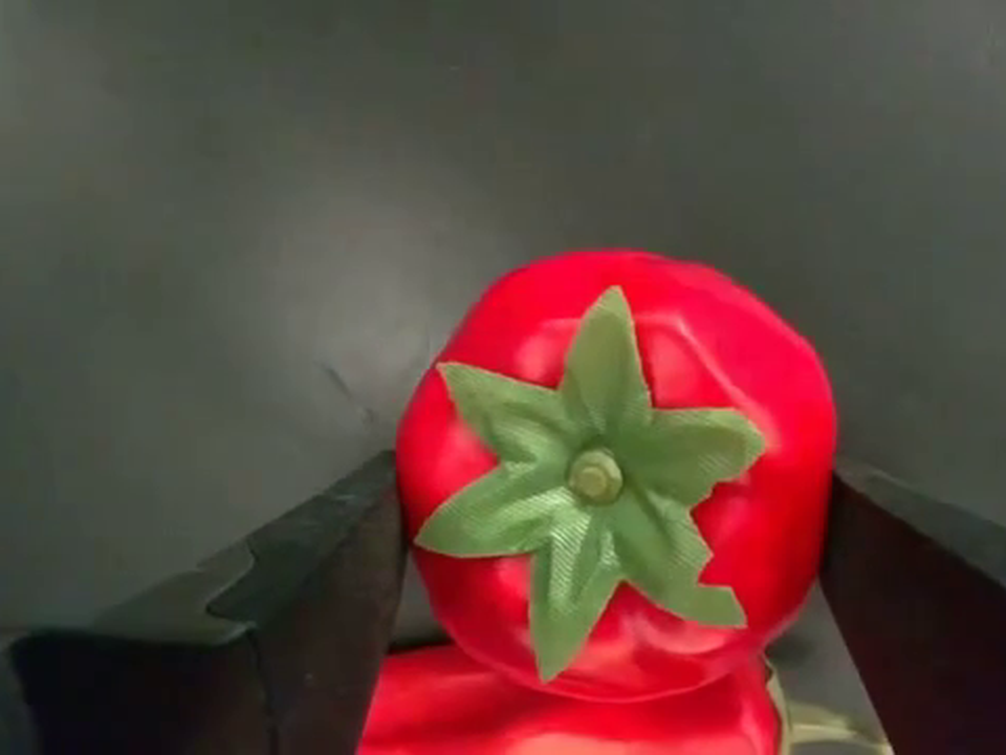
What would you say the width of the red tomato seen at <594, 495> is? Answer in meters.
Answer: The real width of the red tomato seen at <594, 495> is roughly 0.061 m.
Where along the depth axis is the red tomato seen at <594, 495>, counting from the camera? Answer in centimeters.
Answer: Measured from the camera, the red tomato seen at <594, 495> is 8.8 cm away.
